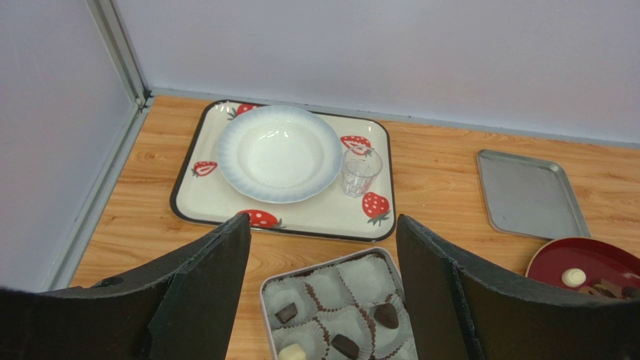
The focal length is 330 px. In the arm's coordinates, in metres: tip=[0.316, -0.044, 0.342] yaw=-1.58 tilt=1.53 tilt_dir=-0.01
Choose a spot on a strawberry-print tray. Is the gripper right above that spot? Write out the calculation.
Strawberry-print tray: at (332, 215)
Where the gripper would land: (287, 354)
Gap right in the image ~ 0.056 m
Gap up in the image ~ 0.206 m
Image right, in the arm's axes = (cos(yaw), sin(yaw)) = (cos(-1.58), sin(-1.58)) = (-0.009, -1.000)
Image up, in the arm's axes = (-sin(yaw), cos(yaw)) = (1.000, -0.009)
Move = gap right * image right + gap up * image up = 0.056 * (-0.009, -1.000) + 0.206 * (1.000, -0.009) = (0.205, -0.058) m
Goal = tip + move = (0.316, -0.044) + (0.205, -0.058) = (0.521, -0.102) m
Distance to move = sqrt(0.205**2 + (-0.058)**2) = 0.213 m
Lined up (within 0.02 m)? 0.213 >= 0.02, so no
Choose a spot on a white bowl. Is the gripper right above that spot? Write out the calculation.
White bowl: at (278, 149)
Where the gripper would land: (287, 354)
Gap right in the image ~ -0.043 m
Gap up in the image ~ 0.321 m
Image right, in the arm's axes = (cos(yaw), sin(yaw)) = (cos(-1.58), sin(-1.58)) = (-0.009, -1.000)
Image up, in the arm's axes = (-sin(yaw), cos(yaw)) = (1.000, -0.009)
Move = gap right * image right + gap up * image up = -0.043 * (-0.009, -1.000) + 0.321 * (1.000, -0.009) = (0.321, 0.040) m
Goal = tip + move = (0.316, -0.044) + (0.321, 0.040) = (0.637, -0.004) m
Distance to move = sqrt(0.321**2 + 0.040**2) = 0.323 m
Lined up (within 0.02 m)? 0.323 >= 0.02, so no
